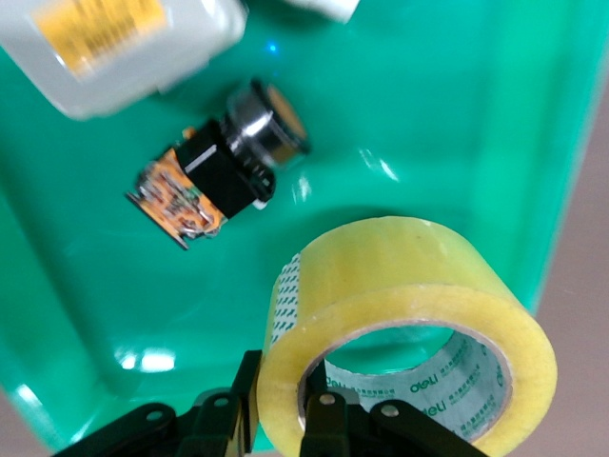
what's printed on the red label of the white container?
the label is yellow-orange, not red
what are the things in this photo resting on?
they're in a shiny green plastic tray.
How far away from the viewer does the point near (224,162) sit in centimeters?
13.3 cm
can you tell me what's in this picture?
a black gripper is at a roll of clear yellowish tape in a green tray, with a small electronic part that has an orange circuit board and a whitish container nearby.
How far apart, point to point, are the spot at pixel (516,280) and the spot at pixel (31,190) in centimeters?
23.1 cm
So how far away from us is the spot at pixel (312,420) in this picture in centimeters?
10.5 cm
